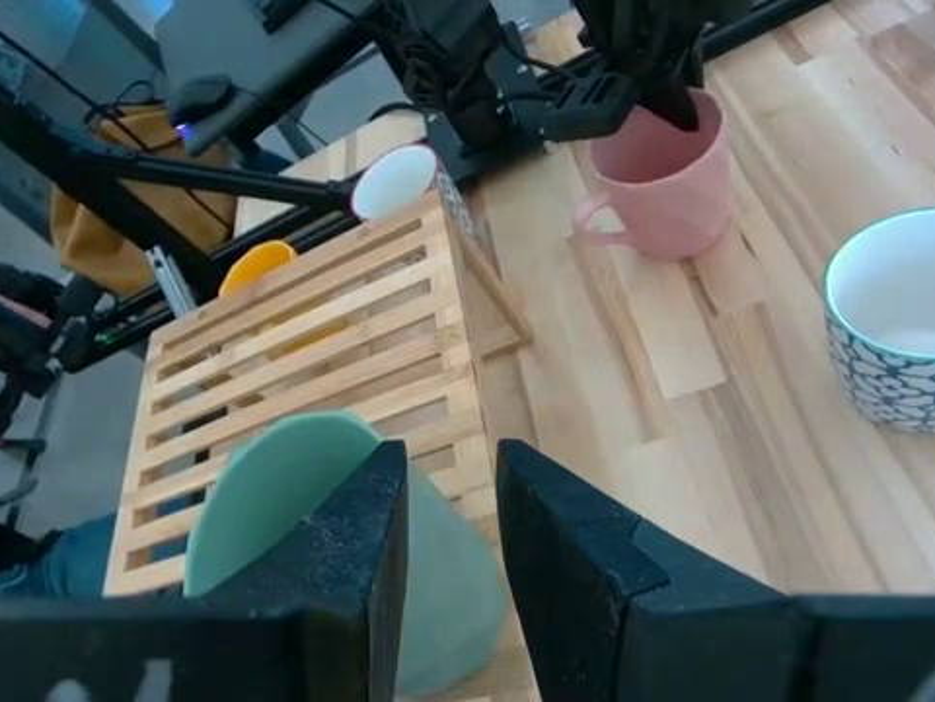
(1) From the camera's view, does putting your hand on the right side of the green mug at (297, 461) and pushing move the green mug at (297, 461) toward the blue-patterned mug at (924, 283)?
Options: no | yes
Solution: no
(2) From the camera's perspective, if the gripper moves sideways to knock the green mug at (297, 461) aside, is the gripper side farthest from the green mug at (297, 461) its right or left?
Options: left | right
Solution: right
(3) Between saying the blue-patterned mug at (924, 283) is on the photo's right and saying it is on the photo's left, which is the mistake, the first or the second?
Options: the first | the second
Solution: the second
